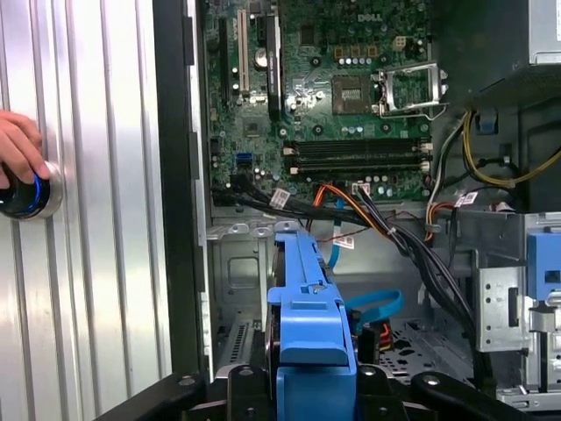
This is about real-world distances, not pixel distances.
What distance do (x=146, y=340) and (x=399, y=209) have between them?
333mm

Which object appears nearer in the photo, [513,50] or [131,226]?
[513,50]

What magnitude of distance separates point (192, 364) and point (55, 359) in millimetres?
281

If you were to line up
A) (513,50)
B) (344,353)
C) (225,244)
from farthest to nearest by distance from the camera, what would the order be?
(225,244), (513,50), (344,353)

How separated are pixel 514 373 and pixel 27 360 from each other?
19.77 inches

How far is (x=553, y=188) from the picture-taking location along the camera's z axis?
339 millimetres

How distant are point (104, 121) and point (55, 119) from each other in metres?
0.06

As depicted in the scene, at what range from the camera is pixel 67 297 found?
0.41 metres

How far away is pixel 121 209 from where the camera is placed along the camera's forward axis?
405mm

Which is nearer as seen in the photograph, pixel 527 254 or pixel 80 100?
pixel 527 254

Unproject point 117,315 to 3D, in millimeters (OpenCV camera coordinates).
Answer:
(-191, 119, 409)

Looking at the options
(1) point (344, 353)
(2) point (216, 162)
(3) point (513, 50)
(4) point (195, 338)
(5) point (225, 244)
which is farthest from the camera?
(5) point (225, 244)

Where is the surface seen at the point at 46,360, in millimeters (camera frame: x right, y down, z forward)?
(-276, 174, 409)

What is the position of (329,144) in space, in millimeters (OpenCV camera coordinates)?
(55, -76, 378)

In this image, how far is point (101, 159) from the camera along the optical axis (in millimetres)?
403

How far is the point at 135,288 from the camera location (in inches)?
16.09

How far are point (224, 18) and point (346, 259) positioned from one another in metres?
0.30

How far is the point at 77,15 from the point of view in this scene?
1.301ft

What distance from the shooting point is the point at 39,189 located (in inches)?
14.76

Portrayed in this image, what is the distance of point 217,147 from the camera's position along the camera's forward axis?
0.38 meters

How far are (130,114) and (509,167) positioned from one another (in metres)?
0.44

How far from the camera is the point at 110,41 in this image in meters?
0.40

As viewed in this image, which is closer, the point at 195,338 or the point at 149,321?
the point at 195,338
